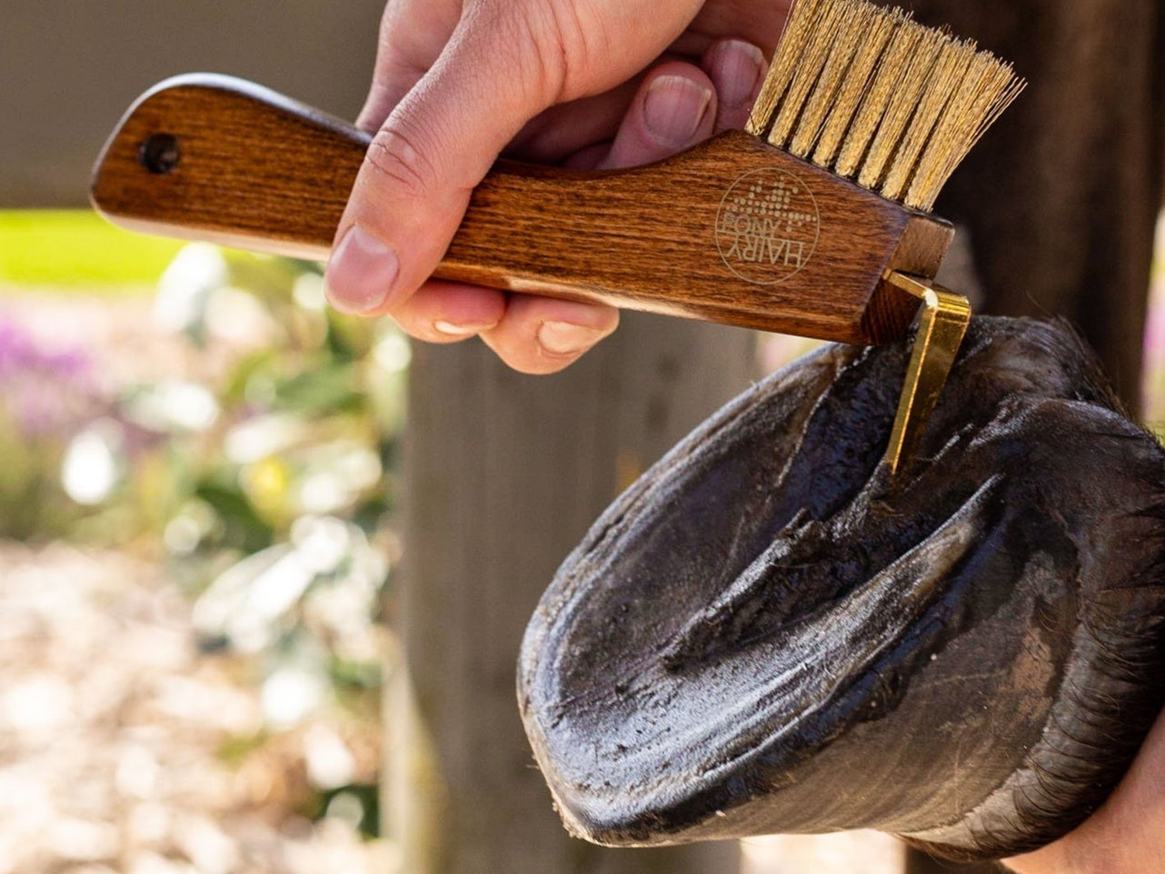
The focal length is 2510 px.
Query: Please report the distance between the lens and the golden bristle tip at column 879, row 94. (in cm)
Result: 48.7
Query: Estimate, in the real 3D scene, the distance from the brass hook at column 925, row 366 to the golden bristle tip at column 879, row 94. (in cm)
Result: 6.8
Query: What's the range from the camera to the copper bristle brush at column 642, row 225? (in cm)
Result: 48.5
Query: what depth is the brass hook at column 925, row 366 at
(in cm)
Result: 44.1
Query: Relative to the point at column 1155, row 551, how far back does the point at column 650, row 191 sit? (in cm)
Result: 8.5
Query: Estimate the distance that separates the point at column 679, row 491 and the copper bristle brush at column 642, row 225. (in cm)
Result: 5.5
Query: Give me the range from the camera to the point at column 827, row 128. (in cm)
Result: 48.8
